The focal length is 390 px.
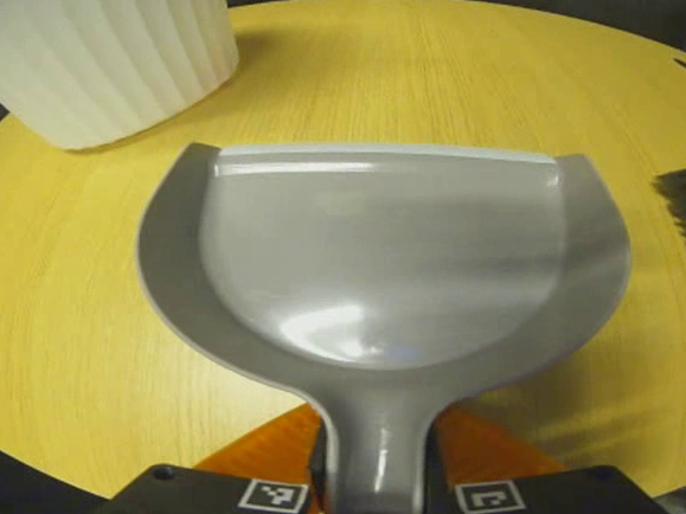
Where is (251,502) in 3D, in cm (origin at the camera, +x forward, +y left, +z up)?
(6.6, 2.3, -6.2)

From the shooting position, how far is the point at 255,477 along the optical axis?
0.268 ft

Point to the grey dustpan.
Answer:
[384,255]

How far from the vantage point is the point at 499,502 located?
6.0cm

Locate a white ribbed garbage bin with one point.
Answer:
(111, 42)

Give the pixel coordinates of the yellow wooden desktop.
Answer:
(40,314)

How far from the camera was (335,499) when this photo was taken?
0.088 metres

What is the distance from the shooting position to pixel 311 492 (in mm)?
74

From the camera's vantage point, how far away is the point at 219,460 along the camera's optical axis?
89 mm

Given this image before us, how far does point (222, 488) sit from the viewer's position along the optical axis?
0.232ft

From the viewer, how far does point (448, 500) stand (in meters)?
0.066

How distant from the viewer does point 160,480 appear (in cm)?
7.1
